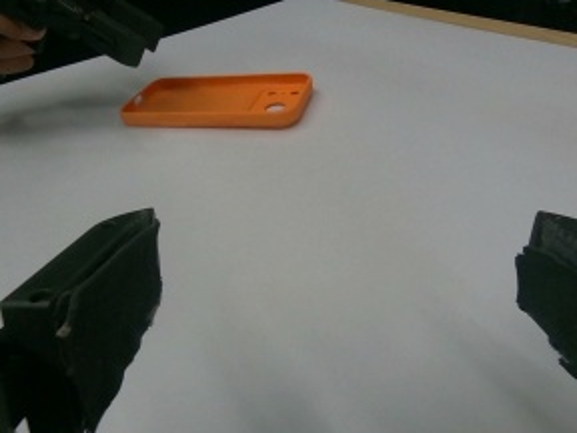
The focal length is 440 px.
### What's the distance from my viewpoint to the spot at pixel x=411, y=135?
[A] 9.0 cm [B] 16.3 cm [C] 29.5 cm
C

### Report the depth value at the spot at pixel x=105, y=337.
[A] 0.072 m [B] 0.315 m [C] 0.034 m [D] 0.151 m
A

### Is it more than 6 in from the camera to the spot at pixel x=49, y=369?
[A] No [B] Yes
A

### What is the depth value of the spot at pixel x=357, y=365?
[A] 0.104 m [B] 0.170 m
B

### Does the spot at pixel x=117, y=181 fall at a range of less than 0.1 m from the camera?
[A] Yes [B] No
B

